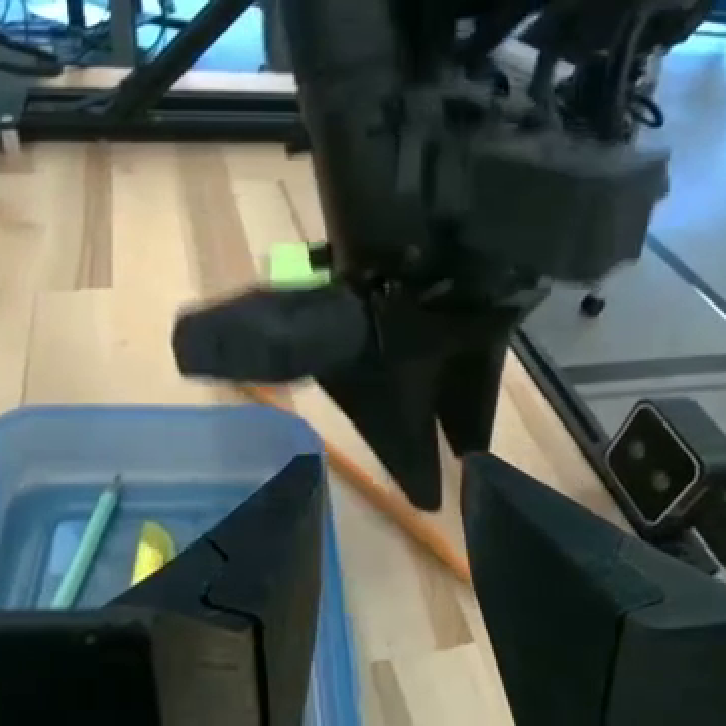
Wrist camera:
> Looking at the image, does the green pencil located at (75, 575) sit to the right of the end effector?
Nope.
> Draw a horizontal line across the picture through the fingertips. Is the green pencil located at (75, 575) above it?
Nope.
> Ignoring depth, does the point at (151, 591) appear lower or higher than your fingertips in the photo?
Lower.
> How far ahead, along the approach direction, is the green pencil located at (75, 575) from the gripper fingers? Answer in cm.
Roughly 11.4 centimetres.
